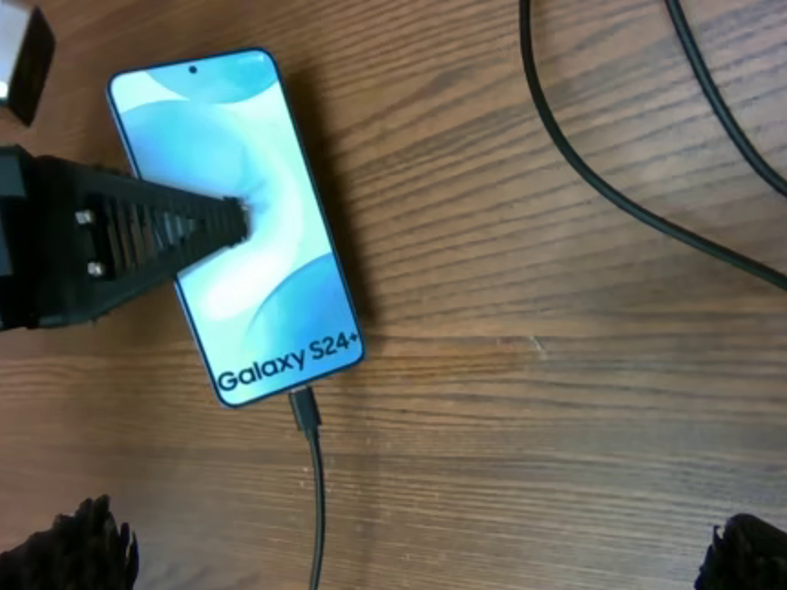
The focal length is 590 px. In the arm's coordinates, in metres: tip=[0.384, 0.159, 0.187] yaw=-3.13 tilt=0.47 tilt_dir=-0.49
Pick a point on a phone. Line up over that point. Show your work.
Phone: pixel (201, 108)
Where the gripper would land: (610, 324)
Gap right in the image ≈ -0.174 m
Gap up in the image ≈ 0.094 m
Image right, in the arm's axes = (cos(yaw), sin(yaw)) = (cos(-3.13), sin(-3.13)) = (-1.000, -0.012)
Image up, in the arm's axes = (-sin(yaw), cos(yaw)) = (0.012, -1.000)
Move = gap right × image right + gap up × image up = -0.174 × (-1.000, -0.012) + 0.094 × (0.012, -1.000) = (0.175, -0.092) m
Goal = tip + move = (0.384, 0.159) + (0.175, -0.092) = (0.559, 0.067) m
Distance to move = √(0.175² + (-0.092)²) = 0.198 m
Lined up already (within 0.02 m)? 0.198 ≥ 0.02, so no
